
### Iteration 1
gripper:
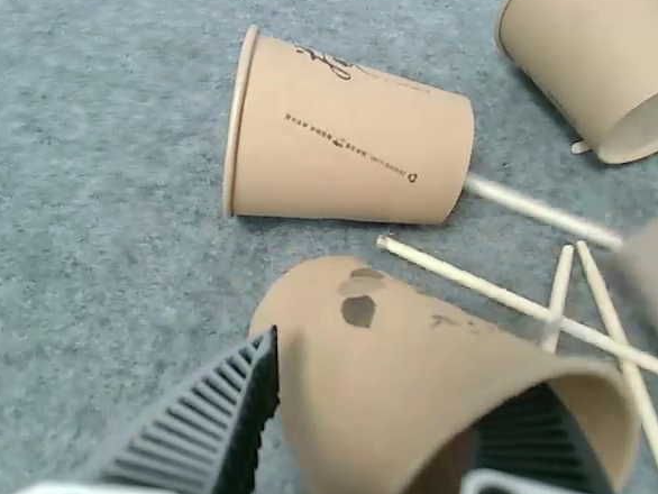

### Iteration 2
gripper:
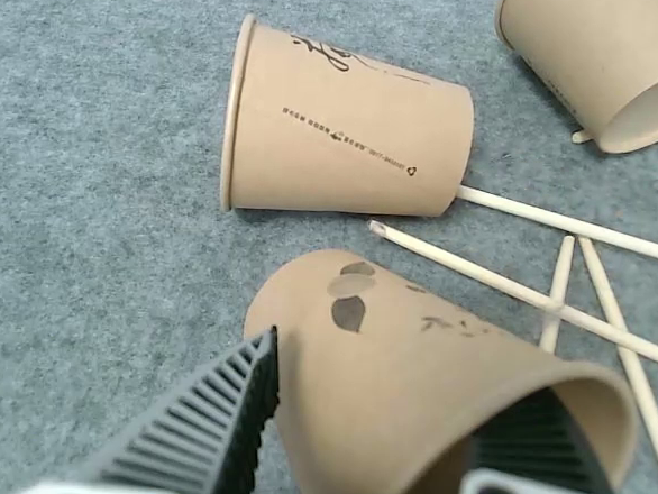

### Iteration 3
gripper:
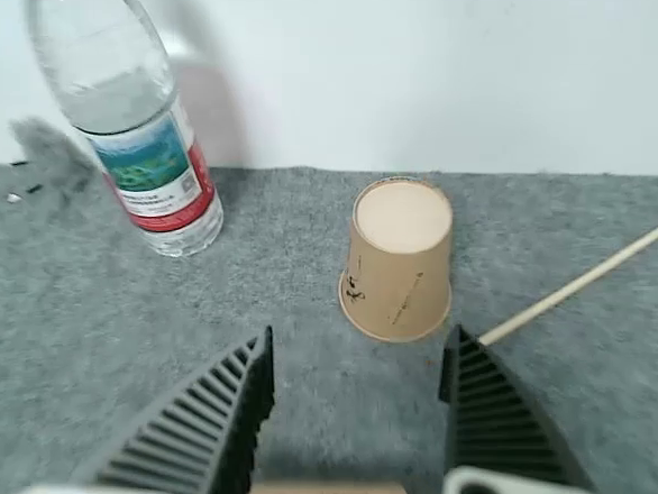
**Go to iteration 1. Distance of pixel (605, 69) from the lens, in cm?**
21.6 centimeters

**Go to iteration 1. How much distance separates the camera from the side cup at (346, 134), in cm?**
17.7 centimeters

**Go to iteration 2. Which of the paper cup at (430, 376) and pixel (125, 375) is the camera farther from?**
pixel (125, 375)

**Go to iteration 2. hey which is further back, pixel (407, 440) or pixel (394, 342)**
pixel (394, 342)

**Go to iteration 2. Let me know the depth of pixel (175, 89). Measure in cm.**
26.3 centimeters

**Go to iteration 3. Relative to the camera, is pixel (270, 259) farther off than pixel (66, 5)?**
yes

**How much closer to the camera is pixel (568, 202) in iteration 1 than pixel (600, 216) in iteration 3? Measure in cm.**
12.9 centimeters

